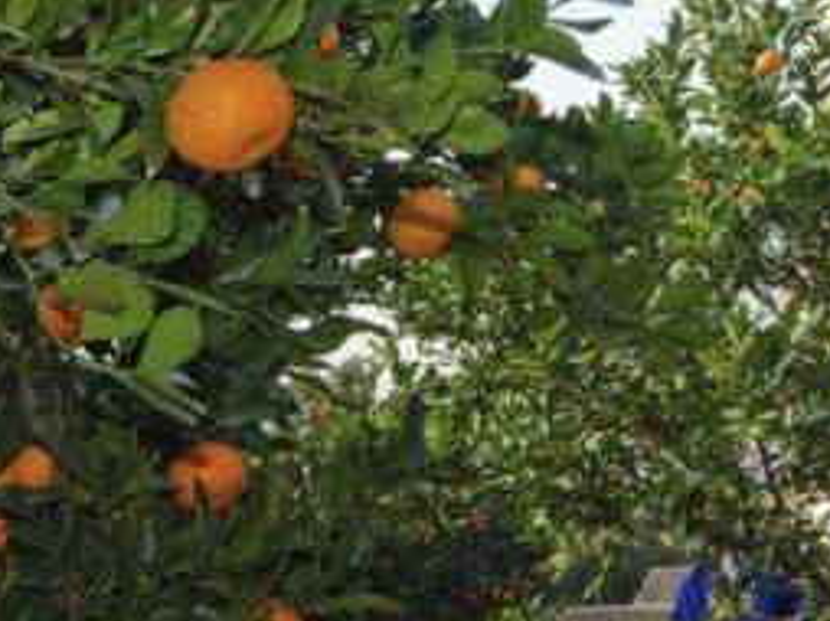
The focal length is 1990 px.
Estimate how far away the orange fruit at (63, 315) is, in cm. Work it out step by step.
Opposite edges: (58, 290), (59, 343)
Physical size ≈ 5.1 cm
Apparent size = √((59 − 58)² + (343 − 290)²) = 53 px
Depth = focal length × physical size / apparent size = 1990 × 5.1 / 53 = 191.5 cm
